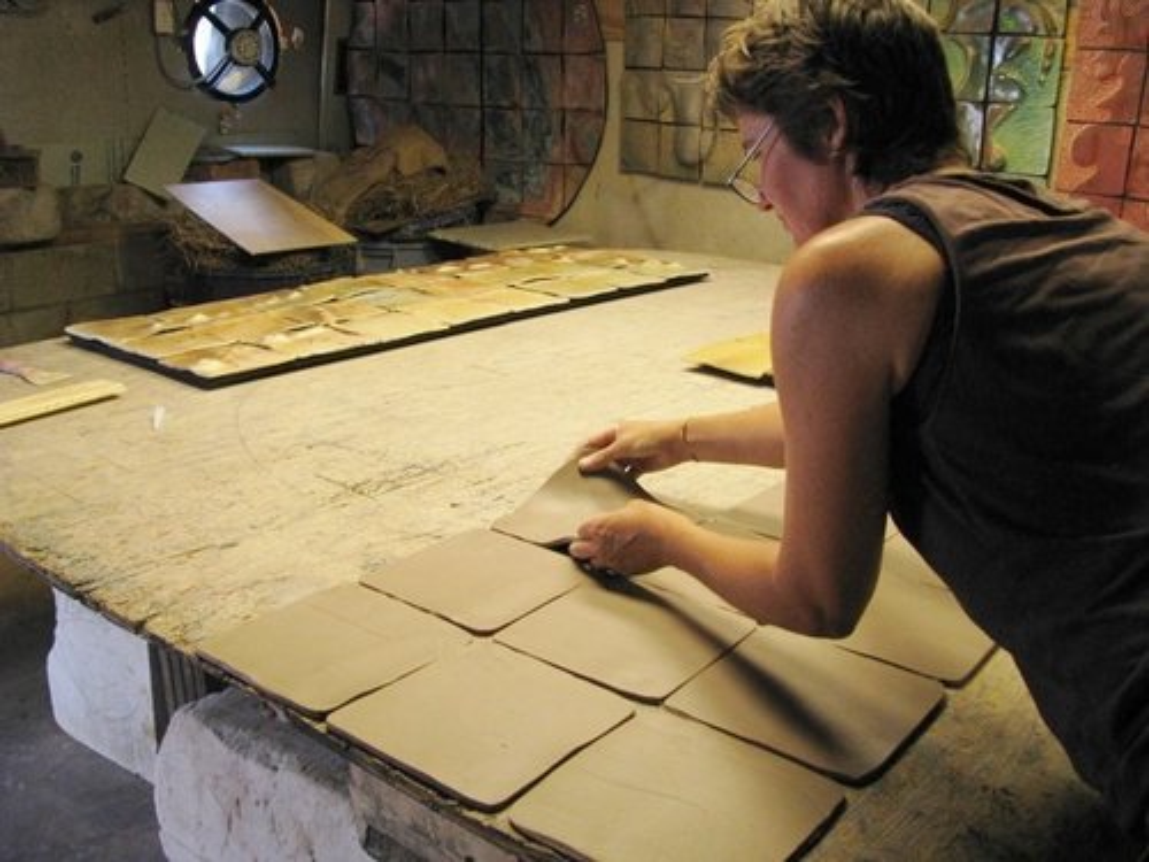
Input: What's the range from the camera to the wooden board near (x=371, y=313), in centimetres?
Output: That's 262.5 centimetres.
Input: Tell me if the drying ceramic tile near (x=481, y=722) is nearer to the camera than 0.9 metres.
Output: No.
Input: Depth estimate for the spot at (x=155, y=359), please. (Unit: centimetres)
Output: That's 232.1 centimetres.
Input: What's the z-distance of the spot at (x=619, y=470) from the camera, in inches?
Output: Roughly 69.2 inches.
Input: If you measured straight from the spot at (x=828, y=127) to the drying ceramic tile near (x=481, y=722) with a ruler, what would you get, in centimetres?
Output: approx 53.9 centimetres
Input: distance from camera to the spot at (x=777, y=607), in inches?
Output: Close to 52.6 inches.
